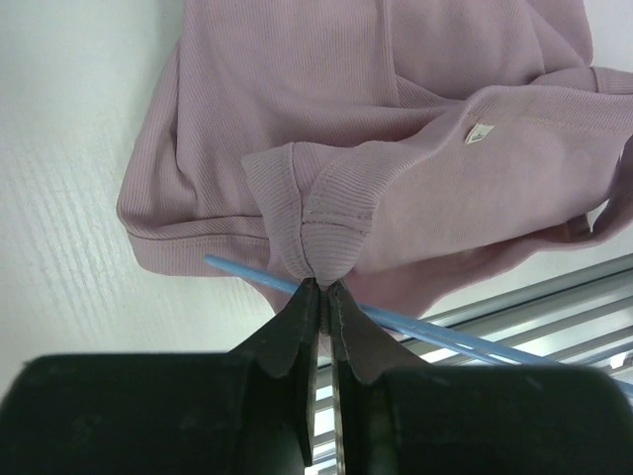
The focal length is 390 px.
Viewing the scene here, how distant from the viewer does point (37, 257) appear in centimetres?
20.9

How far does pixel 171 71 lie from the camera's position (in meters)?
0.179

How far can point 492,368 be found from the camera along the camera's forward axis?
0.033m

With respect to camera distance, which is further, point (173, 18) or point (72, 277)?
point (72, 277)

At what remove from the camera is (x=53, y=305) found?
218 millimetres

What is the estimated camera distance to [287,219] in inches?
6.44

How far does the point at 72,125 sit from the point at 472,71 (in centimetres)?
21.5

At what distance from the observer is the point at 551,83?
0.692 ft

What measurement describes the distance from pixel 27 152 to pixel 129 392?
21.9cm

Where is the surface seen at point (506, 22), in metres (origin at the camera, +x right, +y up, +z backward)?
(0.100, 0.116, -0.206)

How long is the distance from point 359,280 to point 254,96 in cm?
12.3

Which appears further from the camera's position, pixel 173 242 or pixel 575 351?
pixel 575 351

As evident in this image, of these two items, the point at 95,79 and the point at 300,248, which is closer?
the point at 300,248

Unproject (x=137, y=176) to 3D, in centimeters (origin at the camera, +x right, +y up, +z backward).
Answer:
(-8.9, 3.0, -18.7)

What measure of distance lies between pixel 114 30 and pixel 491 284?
28.8cm

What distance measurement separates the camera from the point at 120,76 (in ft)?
0.645

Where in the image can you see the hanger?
(445,331)

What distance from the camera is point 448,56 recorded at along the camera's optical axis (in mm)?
208
